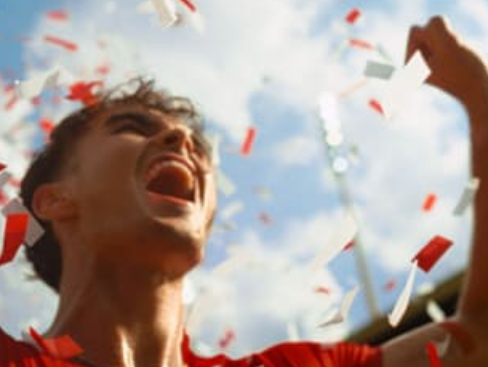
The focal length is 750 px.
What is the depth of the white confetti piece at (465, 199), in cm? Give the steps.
Endpoints: (476, 178), (458, 216)
Actual size ≈ 12.0 cm
Size in pixels = sqrt((476 - 458)^2 + (216 - 178)^2) = 42 px
Depth = focal length * actual size / size in pixels = 750 * 12.0 / 42 = 214.3 cm
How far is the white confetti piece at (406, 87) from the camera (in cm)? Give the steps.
Endpoints: (425, 61), (384, 115)
Actual size ≈ 18.7 cm
Size in pixels = sqrt((425 - 384)^2 + (115 - 61)^2) = 68 px
Depth = focal length * actual size / size in pixels = 750 * 18.7 / 68 = 206.2 cm
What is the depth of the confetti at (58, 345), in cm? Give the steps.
Endpoints: (30, 338), (82, 350)
Actual size ≈ 12.7 cm
Size in pixels = sqrt((82 - 30)^2 + (350 - 338)^2) = 53 px
Depth = focal length * actual size / size in pixels = 750 * 12.7 / 53 = 179.7 cm
